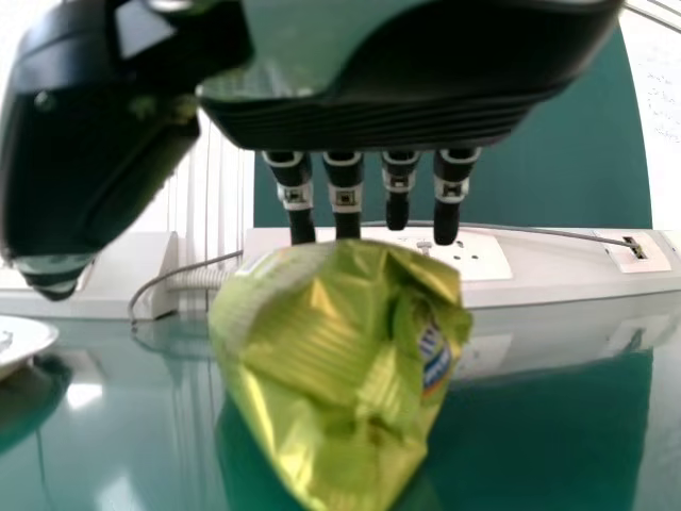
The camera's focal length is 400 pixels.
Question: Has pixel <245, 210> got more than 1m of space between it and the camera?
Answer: no

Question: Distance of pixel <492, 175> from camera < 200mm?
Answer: no

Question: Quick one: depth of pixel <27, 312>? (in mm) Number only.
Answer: 373

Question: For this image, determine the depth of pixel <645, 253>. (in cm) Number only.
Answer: 52.2

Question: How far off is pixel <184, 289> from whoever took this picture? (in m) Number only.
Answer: 0.477

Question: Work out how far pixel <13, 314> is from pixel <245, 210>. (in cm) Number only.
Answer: 33.4

